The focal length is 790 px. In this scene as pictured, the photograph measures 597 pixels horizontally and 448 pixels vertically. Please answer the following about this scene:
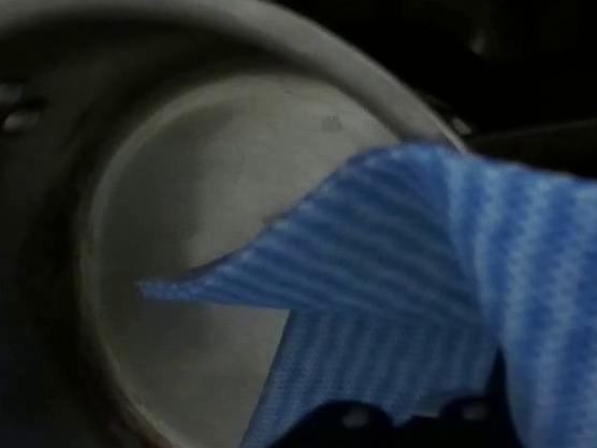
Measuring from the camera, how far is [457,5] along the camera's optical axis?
201 millimetres

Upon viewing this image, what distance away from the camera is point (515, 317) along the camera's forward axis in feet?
0.376

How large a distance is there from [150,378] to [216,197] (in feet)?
0.215

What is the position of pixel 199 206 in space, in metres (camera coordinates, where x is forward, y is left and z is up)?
(0.229, 0.028, 0.005)

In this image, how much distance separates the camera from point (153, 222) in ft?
0.768

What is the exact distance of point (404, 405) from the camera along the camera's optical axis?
0.172m

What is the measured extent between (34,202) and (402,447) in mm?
145

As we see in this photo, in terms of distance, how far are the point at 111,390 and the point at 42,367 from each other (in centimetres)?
2.2

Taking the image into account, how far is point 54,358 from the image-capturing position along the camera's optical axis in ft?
0.810

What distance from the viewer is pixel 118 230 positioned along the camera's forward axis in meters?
0.237

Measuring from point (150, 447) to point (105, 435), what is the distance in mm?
14

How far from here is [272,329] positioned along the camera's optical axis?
23.3 cm

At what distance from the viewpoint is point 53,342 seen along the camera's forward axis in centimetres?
24.6

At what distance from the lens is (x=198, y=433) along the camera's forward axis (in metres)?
0.251

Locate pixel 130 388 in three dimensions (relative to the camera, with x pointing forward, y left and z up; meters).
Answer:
(0.253, 0.052, -0.052)

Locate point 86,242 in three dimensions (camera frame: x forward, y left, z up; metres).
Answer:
(0.240, 0.061, -0.006)
